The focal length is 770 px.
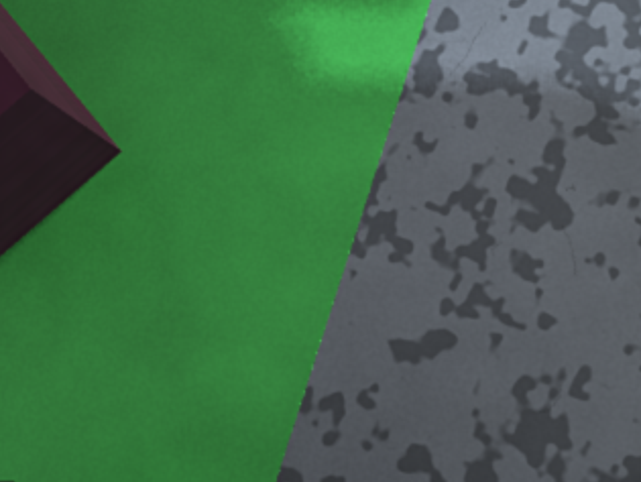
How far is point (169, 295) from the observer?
151mm

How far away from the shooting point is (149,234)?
0.507 feet

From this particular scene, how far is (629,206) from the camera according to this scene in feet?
0.45

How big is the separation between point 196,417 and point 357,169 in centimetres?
5.6

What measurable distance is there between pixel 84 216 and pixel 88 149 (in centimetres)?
1.5

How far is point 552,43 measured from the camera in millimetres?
145

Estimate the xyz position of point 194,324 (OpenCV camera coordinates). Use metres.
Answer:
(-0.024, 0.016, 0.149)

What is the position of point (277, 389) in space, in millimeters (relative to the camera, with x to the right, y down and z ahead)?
(-8, 28, 142)

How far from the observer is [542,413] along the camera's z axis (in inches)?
5.18

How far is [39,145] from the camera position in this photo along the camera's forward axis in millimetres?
142

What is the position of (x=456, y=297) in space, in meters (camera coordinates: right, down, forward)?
(0.025, 0.011, 0.139)

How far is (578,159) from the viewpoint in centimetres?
14.0

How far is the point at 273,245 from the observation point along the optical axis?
0.487 ft

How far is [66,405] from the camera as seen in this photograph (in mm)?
151
